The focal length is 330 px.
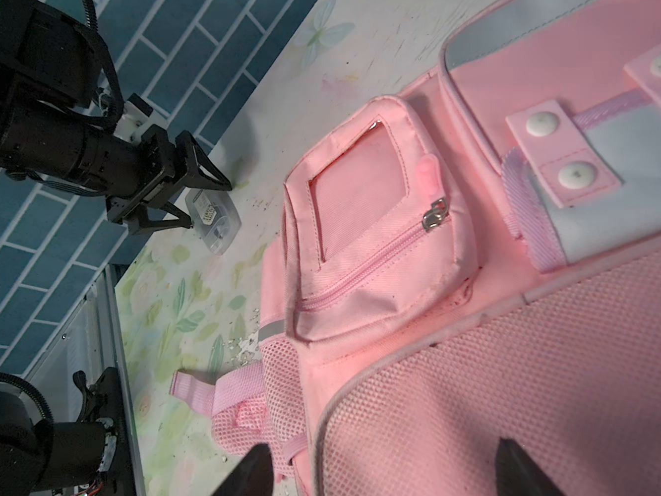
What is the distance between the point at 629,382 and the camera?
9.2 cm

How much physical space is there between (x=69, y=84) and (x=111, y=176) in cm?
8.0

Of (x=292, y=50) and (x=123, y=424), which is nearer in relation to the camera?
(x=123, y=424)

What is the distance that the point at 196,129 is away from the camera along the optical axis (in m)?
0.601

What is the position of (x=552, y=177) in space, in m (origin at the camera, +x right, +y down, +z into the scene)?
(0.100, -0.029, 0.139)

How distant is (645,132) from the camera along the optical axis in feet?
0.425

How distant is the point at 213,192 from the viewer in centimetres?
46.6

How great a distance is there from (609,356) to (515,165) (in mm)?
87

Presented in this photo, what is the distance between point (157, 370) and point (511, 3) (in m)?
0.496

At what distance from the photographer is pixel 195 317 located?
0.431 m

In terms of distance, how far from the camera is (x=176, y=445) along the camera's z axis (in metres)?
0.372

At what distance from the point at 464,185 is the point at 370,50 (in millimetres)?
296

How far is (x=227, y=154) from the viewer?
52.3 centimetres

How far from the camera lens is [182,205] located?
21.70 inches

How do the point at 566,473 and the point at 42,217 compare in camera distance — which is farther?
the point at 42,217

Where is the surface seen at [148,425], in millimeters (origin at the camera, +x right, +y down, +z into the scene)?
(-208, 195, 414)

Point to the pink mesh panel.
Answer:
(563,394)

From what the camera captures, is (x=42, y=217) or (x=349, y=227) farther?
(x=42, y=217)
